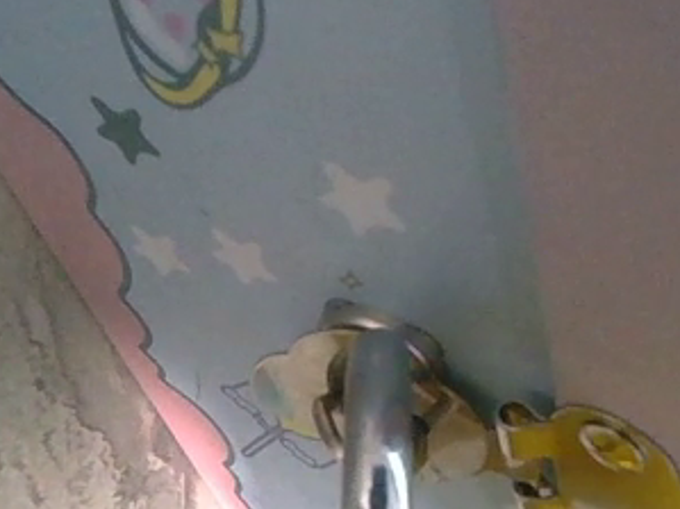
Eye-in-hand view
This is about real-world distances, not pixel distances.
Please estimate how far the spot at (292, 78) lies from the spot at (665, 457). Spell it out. forty-three millimetres
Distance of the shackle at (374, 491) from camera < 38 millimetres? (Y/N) N
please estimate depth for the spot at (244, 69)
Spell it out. sixty-five millimetres
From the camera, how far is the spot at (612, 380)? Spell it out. sixty-nine millimetres
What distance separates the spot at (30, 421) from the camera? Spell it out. one hundred millimetres
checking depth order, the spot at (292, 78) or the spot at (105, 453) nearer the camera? the spot at (292, 78)
